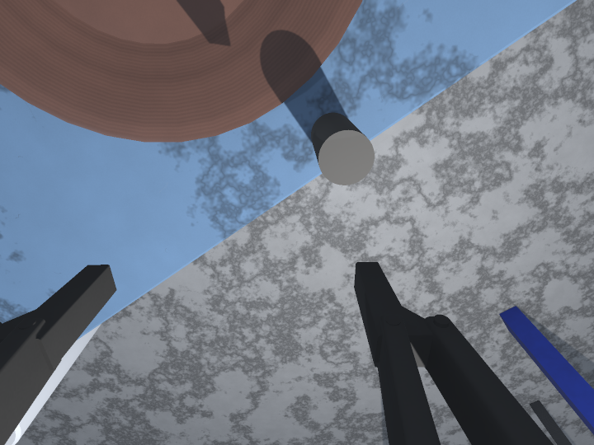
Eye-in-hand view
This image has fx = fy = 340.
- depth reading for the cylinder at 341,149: 172 mm.
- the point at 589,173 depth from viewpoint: 1115 mm.
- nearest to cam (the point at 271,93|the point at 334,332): The point at 271,93.
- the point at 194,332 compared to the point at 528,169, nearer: The point at 528,169.
